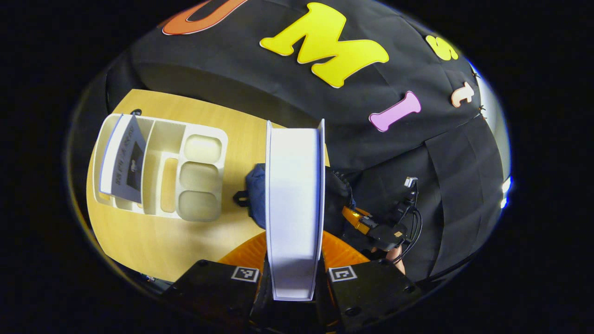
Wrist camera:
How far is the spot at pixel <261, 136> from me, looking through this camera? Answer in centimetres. around 59.5 centimetres
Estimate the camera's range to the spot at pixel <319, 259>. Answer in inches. around 3.5 inches
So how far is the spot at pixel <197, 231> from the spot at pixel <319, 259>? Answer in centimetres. around 39.2 centimetres
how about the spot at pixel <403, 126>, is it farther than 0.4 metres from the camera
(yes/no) yes
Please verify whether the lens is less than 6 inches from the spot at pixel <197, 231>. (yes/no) no
